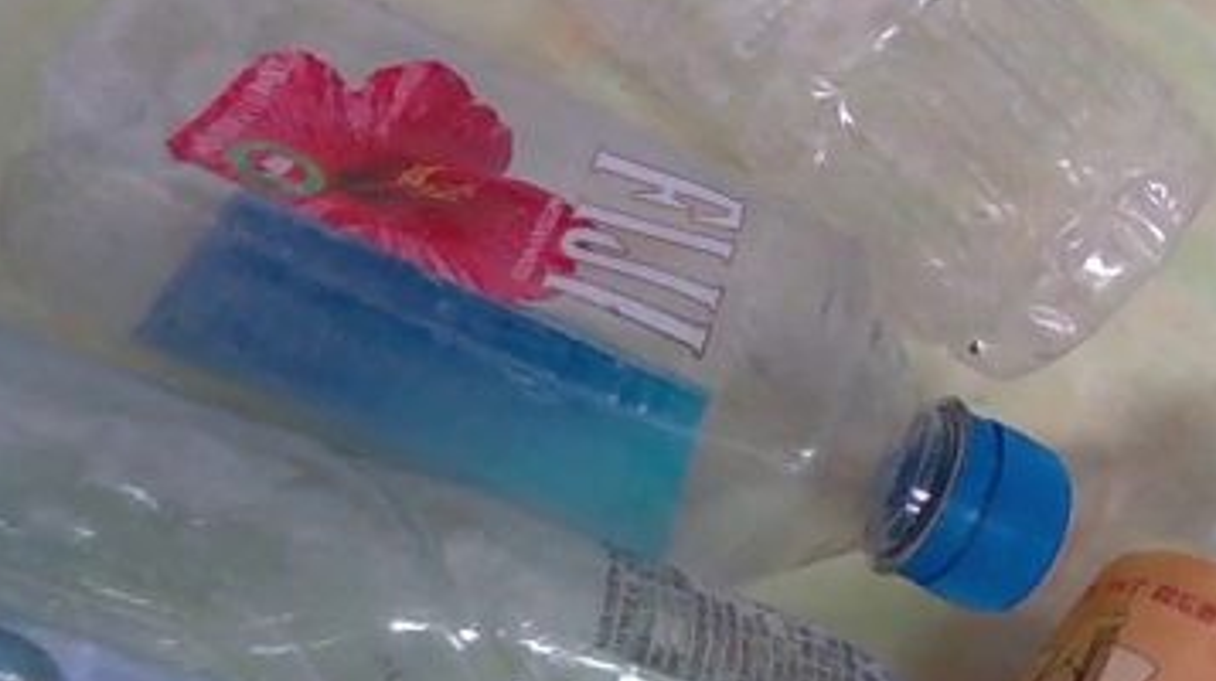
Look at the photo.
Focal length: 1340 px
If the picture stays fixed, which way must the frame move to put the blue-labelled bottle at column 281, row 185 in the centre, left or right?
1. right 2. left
2
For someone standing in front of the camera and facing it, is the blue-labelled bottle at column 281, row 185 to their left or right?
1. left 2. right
2
